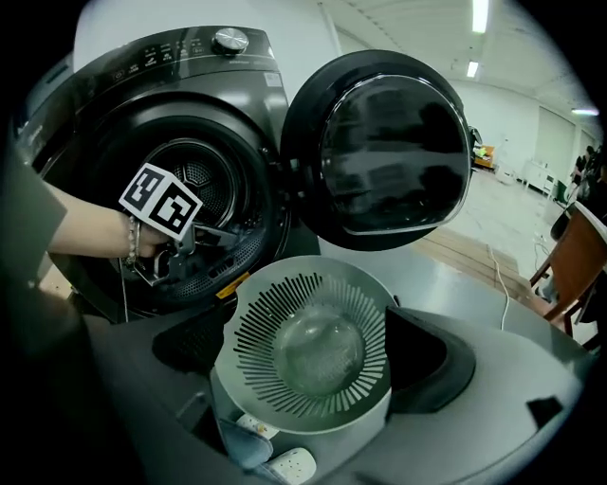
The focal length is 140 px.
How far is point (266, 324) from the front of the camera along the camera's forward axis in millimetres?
394

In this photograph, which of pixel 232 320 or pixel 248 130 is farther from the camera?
pixel 232 320

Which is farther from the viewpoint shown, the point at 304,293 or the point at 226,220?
the point at 226,220

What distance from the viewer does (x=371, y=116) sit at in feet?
0.574

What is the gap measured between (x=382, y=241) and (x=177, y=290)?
1.799 ft

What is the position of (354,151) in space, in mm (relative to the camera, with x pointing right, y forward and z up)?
(87, 213, 151)

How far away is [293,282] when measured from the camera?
0.395 metres

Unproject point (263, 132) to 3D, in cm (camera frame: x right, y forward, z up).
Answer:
(-8.0, 24.2, 21.6)

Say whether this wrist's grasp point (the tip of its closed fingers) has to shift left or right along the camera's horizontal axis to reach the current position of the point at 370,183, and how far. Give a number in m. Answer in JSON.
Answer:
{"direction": "right", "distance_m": 0.134}

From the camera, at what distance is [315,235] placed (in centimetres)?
47.9

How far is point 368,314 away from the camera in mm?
309

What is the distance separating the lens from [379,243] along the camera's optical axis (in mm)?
373

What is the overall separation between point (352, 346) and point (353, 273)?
291mm

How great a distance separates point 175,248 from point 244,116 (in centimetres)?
25.7

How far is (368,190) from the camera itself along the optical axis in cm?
25.4

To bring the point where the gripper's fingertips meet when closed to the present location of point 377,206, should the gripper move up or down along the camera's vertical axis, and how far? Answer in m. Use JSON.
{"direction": "up", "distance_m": 0.122}

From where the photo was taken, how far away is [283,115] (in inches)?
9.80

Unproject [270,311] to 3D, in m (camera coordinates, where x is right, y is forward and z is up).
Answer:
(-0.098, 0.401, -0.218)

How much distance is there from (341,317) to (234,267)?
385mm

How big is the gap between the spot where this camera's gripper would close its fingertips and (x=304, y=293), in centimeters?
34.7

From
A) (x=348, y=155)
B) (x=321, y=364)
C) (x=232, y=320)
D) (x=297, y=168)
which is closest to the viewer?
(x=348, y=155)

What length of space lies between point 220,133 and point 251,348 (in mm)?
488

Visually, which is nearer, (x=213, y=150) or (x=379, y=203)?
(x=379, y=203)

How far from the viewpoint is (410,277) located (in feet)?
1.714

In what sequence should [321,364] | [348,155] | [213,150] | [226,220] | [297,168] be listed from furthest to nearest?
1. [226,220]
2. [213,150]
3. [321,364]
4. [297,168]
5. [348,155]

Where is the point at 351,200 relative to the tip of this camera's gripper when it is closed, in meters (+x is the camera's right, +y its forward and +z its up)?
(0.098, 0.152, 0.128)

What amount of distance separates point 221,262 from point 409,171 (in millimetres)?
479
